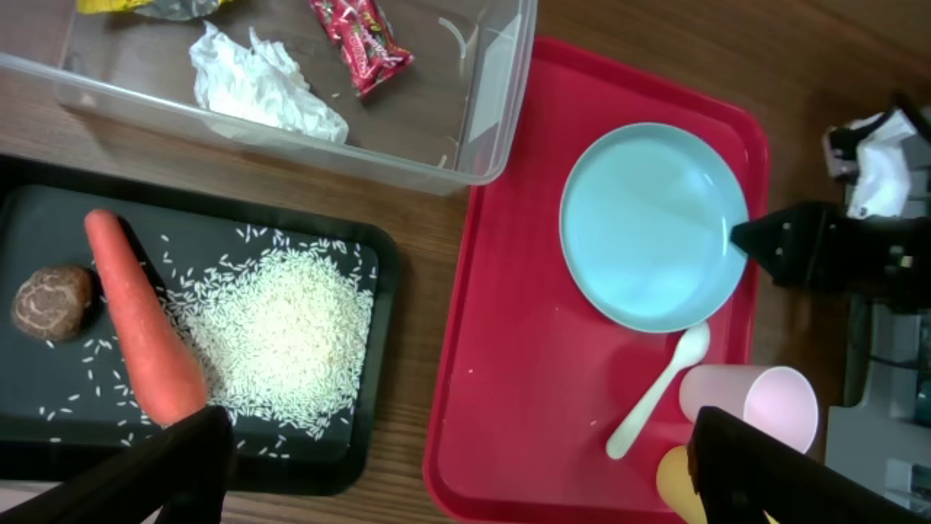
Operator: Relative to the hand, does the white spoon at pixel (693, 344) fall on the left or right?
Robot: right
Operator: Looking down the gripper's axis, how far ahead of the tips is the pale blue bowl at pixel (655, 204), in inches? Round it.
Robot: approximately 14 inches
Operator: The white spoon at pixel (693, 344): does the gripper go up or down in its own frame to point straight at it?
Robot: down
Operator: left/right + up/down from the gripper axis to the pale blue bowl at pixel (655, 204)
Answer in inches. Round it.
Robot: right by 7 inches; down by 3 inches
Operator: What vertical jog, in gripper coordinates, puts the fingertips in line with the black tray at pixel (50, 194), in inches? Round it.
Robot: down by 1 inch
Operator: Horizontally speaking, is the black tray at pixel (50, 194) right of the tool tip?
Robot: nope
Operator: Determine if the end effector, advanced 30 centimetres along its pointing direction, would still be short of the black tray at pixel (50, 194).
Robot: nope
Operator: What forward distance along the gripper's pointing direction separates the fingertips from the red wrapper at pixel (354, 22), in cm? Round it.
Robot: approximately 32 centimetres
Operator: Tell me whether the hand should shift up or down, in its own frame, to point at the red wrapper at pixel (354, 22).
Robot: up
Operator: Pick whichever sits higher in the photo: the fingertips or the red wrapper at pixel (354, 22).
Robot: the red wrapper at pixel (354, 22)
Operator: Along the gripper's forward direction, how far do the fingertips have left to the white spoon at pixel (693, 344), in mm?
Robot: approximately 287 millimetres
